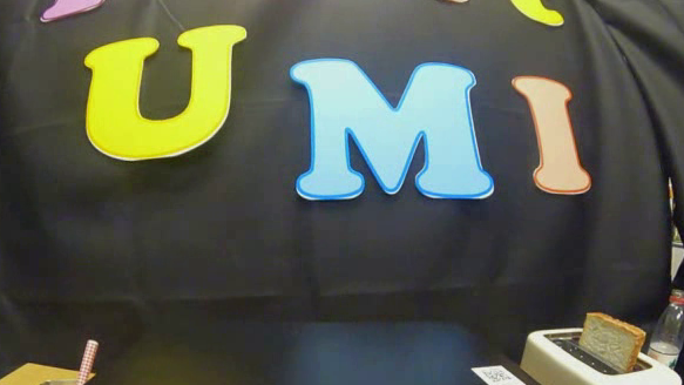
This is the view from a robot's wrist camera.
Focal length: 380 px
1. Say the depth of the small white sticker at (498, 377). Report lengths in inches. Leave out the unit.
8.7
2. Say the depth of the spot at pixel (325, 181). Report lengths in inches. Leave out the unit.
24.5
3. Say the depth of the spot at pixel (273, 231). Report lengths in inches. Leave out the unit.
23.6
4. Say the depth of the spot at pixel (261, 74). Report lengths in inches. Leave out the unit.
25.2
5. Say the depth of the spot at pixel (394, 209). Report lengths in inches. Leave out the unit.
24.9
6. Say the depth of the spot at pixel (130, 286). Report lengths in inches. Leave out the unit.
21.6
